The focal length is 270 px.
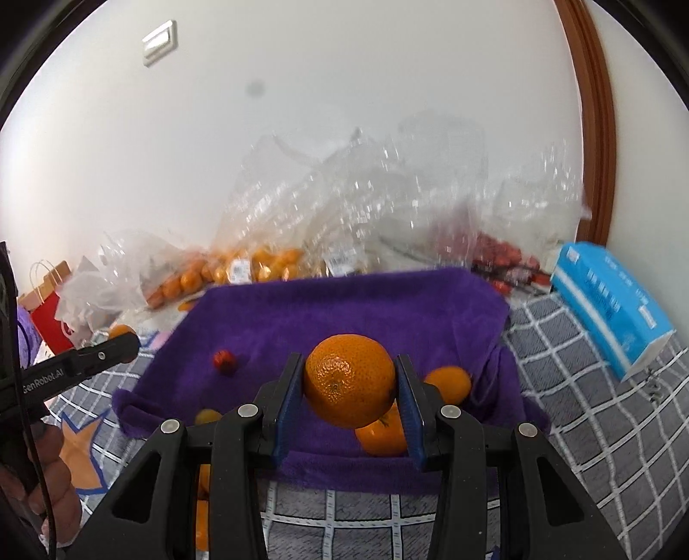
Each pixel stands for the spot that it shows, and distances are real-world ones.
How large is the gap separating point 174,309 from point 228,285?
14.1cm

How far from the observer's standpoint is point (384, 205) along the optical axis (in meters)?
0.285

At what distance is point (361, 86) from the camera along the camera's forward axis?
1.021 feet

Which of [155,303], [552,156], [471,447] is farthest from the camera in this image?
[155,303]

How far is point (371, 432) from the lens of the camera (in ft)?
0.477

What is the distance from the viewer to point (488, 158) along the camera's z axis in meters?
0.351

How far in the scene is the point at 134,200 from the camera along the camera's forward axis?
0.414 m

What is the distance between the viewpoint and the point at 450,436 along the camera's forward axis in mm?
68

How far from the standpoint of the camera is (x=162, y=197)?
0.414 metres

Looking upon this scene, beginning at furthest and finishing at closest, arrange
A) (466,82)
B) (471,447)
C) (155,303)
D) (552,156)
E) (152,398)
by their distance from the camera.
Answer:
(155,303) > (466,82) > (552,156) > (152,398) > (471,447)

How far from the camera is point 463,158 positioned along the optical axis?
20.5 cm

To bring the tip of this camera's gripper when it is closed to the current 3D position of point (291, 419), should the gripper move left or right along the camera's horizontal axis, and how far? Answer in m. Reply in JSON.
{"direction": "left", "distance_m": 0.021}

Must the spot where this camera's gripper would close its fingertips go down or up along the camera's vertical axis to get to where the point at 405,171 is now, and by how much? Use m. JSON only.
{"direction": "up", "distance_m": 0.142}

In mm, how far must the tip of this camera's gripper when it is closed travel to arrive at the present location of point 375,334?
132

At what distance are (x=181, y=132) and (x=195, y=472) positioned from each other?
0.521 meters

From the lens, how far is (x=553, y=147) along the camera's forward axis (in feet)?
0.869

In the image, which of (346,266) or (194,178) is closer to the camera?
(346,266)

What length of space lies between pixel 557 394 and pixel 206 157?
1.896 ft

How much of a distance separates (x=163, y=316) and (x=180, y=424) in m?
0.383

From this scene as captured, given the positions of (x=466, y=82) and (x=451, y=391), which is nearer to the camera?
(x=451, y=391)

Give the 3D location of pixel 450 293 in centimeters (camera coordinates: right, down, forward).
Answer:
(10.6, -0.1, 26.6)

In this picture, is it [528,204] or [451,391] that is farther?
[528,204]

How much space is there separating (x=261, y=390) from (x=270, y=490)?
0.396 ft

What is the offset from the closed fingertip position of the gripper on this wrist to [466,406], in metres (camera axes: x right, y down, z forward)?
(0.083, 0.045, 0.038)

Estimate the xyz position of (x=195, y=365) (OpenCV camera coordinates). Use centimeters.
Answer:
(-17.1, 8.0, 25.1)

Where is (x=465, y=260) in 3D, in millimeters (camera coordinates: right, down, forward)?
(134, -39, 287)
